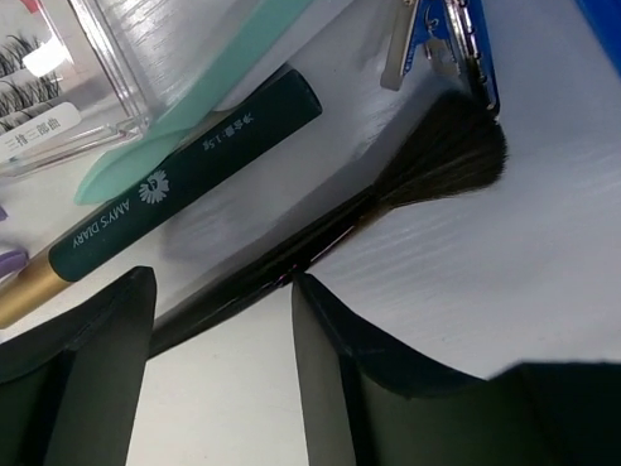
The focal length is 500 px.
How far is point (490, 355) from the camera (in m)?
0.172
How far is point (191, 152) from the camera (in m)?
0.130
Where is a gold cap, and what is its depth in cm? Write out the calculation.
Location: (35, 283)
Edge pixels: (10, 279), (33, 310)
Size in the image = √((33 - 10)² + (310 - 279)²) = 39 px
Physical size ≈ 1.3 cm
Distance from the camera = focal length · physical size / size in the image = 500 · 1.3 / 39 = 16.7 cm
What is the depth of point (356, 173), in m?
0.138
